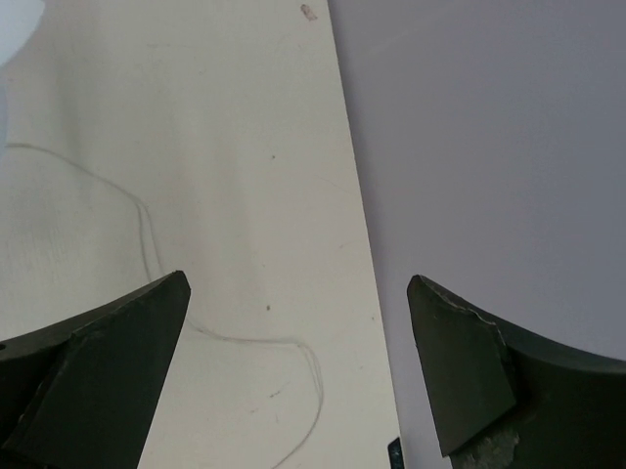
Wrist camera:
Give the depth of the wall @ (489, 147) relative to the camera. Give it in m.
about 0.491 m

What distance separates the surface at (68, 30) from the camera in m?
about 0.387 m

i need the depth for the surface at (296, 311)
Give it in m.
about 0.534 m

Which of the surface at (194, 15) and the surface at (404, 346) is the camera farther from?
the surface at (404, 346)

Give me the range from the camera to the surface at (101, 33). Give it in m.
about 0.406 m

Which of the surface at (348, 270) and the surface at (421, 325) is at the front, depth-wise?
the surface at (421, 325)

